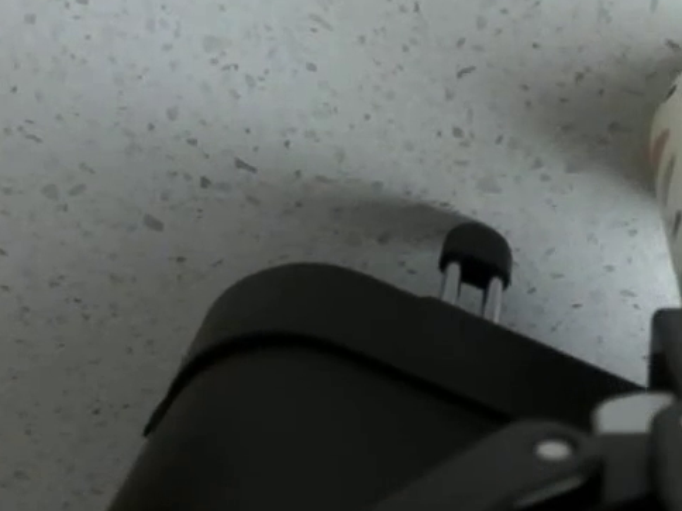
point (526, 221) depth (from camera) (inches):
11
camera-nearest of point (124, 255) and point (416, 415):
point (416, 415)
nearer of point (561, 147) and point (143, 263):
point (561, 147)
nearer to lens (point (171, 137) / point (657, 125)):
point (657, 125)
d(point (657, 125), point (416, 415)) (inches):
4
